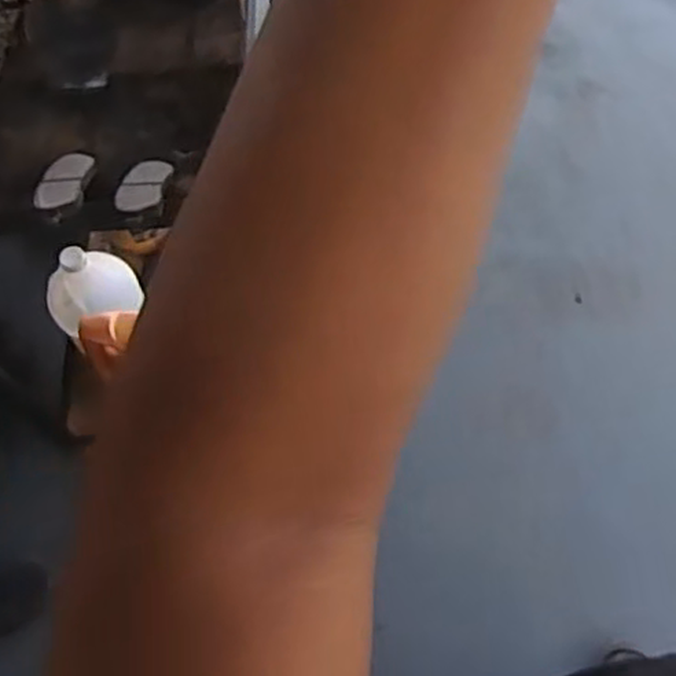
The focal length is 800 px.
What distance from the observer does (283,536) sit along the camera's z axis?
0.685ft

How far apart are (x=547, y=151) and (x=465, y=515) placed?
30.85 inches

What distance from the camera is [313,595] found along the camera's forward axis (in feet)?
0.686

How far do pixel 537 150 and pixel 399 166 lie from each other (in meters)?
1.580

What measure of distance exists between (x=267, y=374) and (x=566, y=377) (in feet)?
4.492

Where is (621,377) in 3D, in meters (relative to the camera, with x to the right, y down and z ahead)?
(0.533, 0.072, 1.494)

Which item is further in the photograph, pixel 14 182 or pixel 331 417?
pixel 14 182

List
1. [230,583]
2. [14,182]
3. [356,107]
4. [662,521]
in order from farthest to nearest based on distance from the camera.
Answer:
[662,521] → [14,182] → [230,583] → [356,107]

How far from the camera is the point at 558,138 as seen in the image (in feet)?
5.509

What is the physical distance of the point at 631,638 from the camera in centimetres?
131.2

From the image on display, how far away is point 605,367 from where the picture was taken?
1501 mm

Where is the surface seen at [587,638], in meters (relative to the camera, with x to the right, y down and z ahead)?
(0.400, 0.477, 1.307)

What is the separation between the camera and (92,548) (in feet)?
0.697

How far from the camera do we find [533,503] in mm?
1405

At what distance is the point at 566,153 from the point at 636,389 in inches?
20.77

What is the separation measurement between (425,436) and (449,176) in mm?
1281

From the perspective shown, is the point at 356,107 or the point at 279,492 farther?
the point at 279,492

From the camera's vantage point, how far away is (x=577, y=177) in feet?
5.429

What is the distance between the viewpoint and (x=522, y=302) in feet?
5.086

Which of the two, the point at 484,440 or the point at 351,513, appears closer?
the point at 351,513

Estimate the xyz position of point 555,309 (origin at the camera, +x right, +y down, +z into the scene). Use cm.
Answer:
(42.5, -5.6, 154.5)

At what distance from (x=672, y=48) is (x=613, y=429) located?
0.903 m

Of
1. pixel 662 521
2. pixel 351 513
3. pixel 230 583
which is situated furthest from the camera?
pixel 662 521
